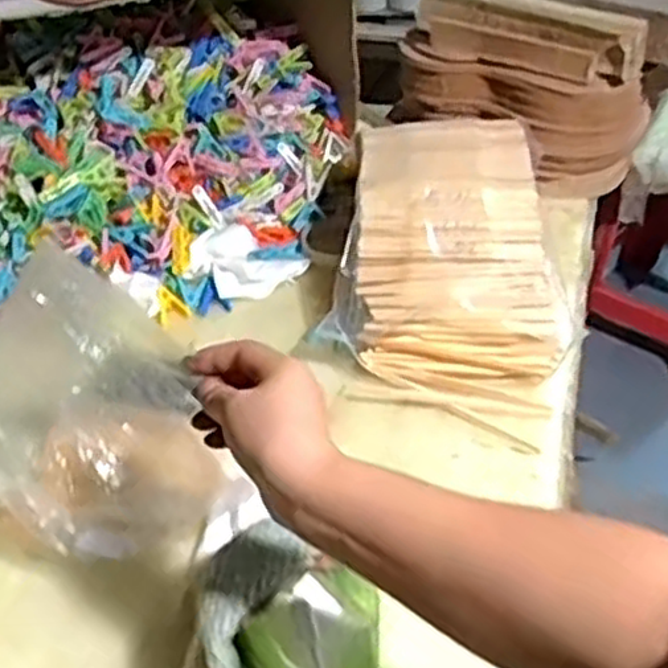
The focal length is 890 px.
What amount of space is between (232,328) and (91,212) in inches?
9.16

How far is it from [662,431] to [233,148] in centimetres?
130.4

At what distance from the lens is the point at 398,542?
446mm

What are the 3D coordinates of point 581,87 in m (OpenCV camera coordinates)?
(0.291, -0.290, 1.058)

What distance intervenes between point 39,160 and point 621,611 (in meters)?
0.843

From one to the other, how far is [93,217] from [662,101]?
1381mm

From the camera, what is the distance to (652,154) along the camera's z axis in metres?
1.821

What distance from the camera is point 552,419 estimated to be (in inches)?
32.12

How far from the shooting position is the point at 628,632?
0.389 metres

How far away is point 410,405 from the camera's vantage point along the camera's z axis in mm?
831

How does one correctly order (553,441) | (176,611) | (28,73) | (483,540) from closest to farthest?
(483,540), (176,611), (553,441), (28,73)

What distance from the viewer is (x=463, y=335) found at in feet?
2.777

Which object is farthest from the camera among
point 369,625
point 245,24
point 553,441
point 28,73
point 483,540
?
point 245,24

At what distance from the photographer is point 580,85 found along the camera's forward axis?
1056 millimetres

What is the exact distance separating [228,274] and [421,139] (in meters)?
0.263

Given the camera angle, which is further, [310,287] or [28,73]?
[28,73]

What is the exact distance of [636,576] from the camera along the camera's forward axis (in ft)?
1.294

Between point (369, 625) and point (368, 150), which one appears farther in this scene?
point (368, 150)

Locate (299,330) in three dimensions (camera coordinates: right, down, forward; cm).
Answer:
(-3.7, -0.4, 94.6)

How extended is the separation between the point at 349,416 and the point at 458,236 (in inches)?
8.11

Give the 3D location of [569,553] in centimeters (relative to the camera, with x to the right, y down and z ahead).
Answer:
(10.7, 9.9, 41.0)

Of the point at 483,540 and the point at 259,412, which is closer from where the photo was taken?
the point at 483,540

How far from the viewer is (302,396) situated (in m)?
0.490
